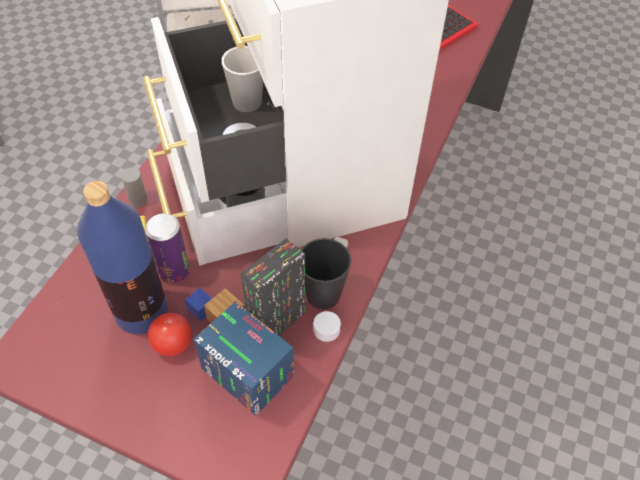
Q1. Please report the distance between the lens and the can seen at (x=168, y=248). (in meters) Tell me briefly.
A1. About 1.095 m.

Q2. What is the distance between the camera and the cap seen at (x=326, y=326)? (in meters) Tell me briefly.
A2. Somewhere near 1.113 m.

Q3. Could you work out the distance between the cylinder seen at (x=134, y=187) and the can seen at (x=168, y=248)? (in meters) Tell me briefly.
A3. Just about 0.196 m.

